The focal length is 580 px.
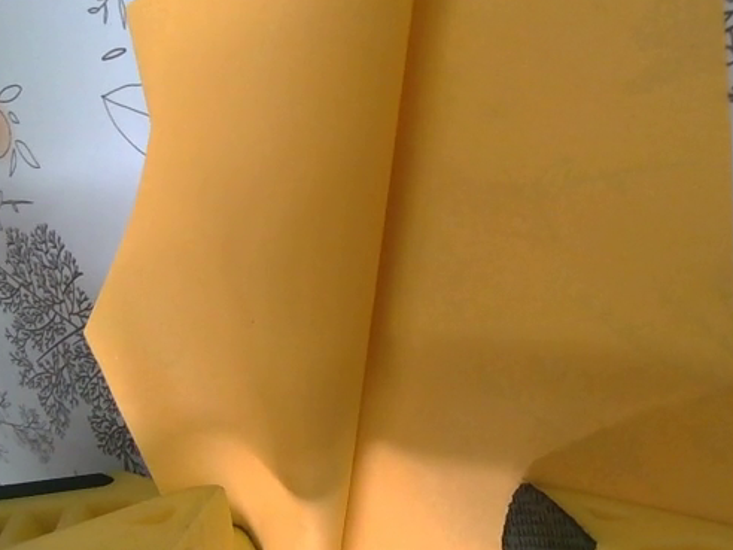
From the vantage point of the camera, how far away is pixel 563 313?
80 millimetres

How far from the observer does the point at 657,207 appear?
0.071 m

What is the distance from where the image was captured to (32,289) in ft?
0.512

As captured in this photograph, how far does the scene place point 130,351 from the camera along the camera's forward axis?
0.357 ft

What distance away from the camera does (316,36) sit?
8.1 centimetres

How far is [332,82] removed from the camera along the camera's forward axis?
81mm

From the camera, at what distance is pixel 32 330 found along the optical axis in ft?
0.527

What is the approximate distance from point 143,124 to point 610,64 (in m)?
0.088

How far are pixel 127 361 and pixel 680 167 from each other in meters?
0.097

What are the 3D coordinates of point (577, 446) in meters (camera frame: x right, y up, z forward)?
(0.030, -0.025, 0.083)

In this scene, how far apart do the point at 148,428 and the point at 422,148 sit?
0.073 meters

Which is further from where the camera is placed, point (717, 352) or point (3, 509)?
point (3, 509)

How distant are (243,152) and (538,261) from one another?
0.048 m

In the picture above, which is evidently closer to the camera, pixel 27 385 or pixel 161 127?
pixel 161 127

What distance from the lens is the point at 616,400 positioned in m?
0.078

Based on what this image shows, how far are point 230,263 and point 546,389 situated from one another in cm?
5.3

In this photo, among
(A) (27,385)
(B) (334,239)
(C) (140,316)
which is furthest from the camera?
(A) (27,385)

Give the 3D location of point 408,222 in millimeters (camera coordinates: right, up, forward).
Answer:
(7, 8, 90)

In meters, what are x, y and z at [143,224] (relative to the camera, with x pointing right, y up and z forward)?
(-0.041, 0.009, 0.107)

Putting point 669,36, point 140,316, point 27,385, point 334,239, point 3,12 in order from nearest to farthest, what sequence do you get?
1. point 669,36
2. point 334,239
3. point 140,316
4. point 3,12
5. point 27,385

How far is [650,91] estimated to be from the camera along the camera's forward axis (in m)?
0.069

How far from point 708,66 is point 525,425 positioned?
5.3 centimetres

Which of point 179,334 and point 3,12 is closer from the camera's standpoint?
point 179,334
